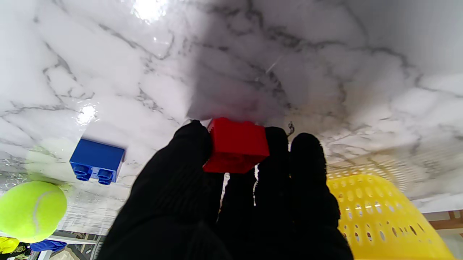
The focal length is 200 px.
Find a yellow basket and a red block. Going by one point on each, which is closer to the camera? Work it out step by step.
Yellow basket: pixel (379, 217), depth ≈ 13.6 cm
Red block: pixel (236, 145), depth ≈ 10.8 cm
Comparison: 10.8 < 13.6
Answer: red block
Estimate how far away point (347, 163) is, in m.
0.163
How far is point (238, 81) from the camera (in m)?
0.095
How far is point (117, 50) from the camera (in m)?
0.084
